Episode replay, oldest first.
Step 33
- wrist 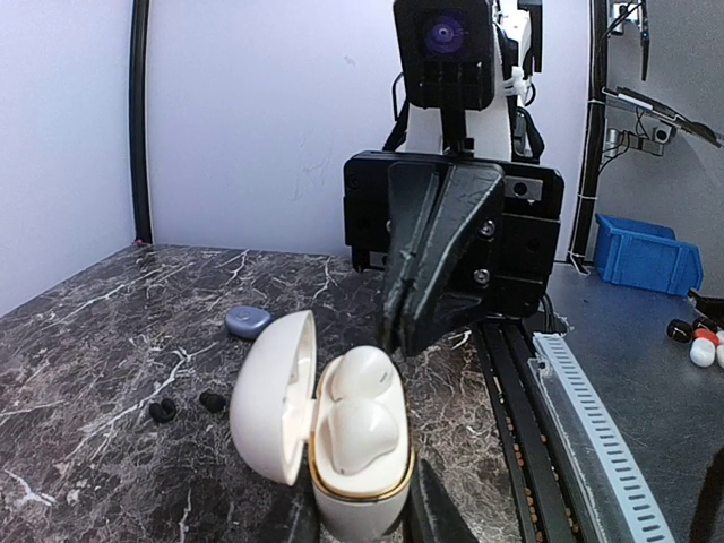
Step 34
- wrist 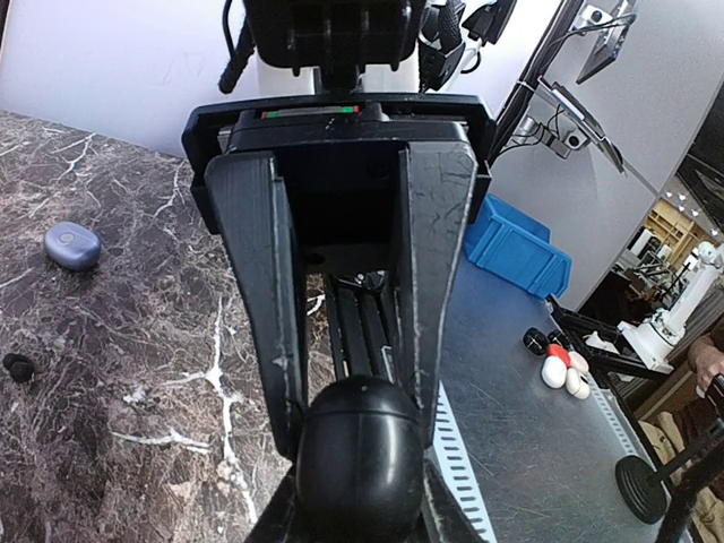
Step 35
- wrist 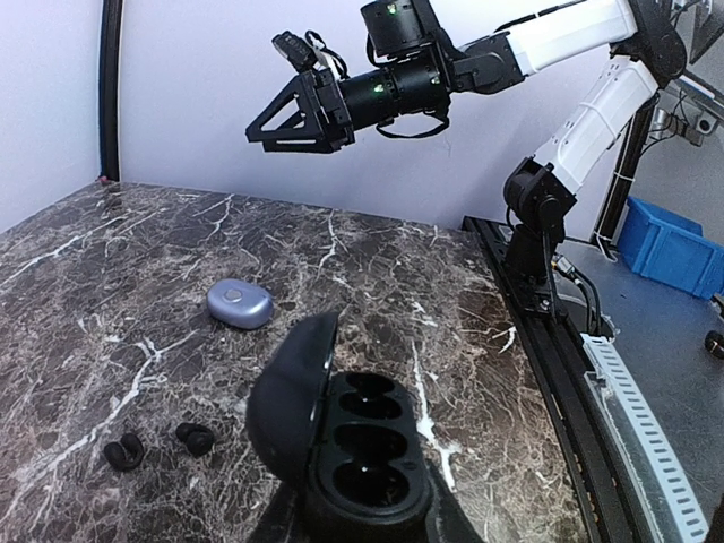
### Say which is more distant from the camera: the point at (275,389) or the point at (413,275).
the point at (413,275)

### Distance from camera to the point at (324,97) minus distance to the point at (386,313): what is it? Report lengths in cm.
-5.4 cm

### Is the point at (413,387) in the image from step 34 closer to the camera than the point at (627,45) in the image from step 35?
yes

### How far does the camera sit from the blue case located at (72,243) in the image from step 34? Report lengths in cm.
29.9 cm

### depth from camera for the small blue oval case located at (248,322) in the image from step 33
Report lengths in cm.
45.0 cm

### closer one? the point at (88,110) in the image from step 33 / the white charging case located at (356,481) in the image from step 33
the white charging case located at (356,481) in the image from step 33

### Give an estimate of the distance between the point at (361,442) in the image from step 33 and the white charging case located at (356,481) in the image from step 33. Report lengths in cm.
0.8 cm

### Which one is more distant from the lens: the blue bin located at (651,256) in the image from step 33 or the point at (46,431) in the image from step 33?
the blue bin located at (651,256) in the image from step 33

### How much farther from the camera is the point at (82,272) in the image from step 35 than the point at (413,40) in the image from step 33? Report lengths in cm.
24.0 cm

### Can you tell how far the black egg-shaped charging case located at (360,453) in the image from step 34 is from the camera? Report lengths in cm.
5.9 cm

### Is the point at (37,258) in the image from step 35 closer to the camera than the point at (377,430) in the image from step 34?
no

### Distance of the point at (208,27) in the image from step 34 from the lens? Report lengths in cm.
52.6 cm

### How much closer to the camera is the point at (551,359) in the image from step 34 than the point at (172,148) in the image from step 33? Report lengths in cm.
28.0 cm

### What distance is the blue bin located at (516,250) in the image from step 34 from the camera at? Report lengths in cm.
71.0 cm

